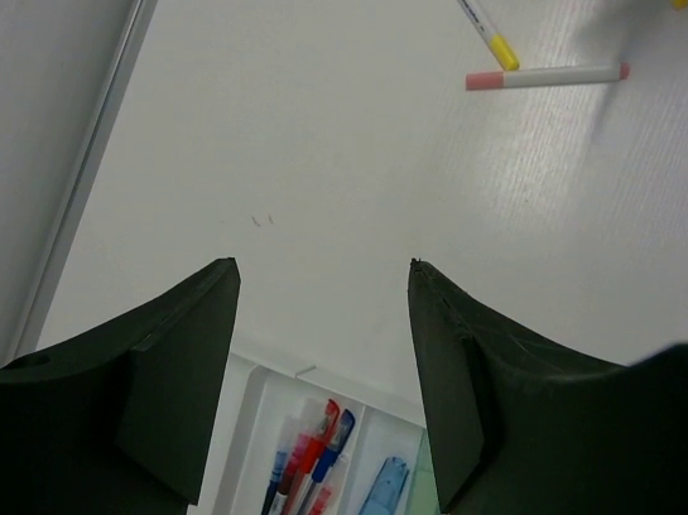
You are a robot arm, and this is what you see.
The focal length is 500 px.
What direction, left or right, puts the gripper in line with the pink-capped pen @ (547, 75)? My answer: right.
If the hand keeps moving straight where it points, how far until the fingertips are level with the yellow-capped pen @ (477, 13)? 32.0 cm.
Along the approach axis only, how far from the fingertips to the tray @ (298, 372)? Around 7.9 cm forward.
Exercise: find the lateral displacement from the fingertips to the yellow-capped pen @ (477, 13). About 12.7 cm to the right.
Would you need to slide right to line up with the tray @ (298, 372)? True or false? False.
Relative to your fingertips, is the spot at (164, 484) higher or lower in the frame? The spot at (164, 484) is lower in the frame.
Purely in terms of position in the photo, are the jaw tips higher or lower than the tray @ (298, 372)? The jaw tips are higher in the photo.
